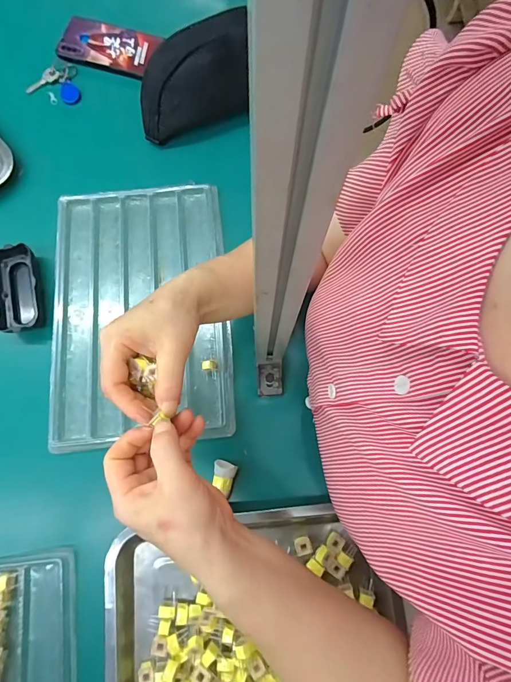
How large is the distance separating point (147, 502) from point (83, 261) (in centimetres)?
34.7

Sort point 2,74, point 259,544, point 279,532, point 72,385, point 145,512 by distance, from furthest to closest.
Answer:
1. point 2,74
2. point 72,385
3. point 279,532
4. point 259,544
5. point 145,512

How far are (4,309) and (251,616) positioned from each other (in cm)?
42.5

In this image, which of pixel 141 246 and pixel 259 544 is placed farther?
pixel 141 246

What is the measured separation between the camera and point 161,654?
13.51 inches

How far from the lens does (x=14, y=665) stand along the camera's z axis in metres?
0.35

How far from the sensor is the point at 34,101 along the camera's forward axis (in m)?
0.52

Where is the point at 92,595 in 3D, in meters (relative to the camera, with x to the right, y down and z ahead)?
(-0.226, 0.352, 0.501)

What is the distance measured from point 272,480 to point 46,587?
0.843ft

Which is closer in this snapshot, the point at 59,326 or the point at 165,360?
the point at 165,360

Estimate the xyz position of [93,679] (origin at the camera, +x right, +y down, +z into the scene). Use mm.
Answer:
(-196, 411, 439)

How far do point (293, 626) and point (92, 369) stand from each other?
0.33 meters

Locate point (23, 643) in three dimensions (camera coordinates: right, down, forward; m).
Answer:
(-0.227, 0.295, 0.353)

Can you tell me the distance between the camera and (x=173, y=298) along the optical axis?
0.944ft

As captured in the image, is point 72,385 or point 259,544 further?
point 72,385

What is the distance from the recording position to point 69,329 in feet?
1.46

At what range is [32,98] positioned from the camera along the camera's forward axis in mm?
517

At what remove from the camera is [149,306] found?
11.05 inches

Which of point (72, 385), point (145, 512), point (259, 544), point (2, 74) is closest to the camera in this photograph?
point (145, 512)

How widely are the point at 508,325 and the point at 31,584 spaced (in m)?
0.49

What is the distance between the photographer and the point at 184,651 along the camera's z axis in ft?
1.12

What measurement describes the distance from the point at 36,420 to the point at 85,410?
227mm

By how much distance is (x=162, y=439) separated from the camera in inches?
10.10
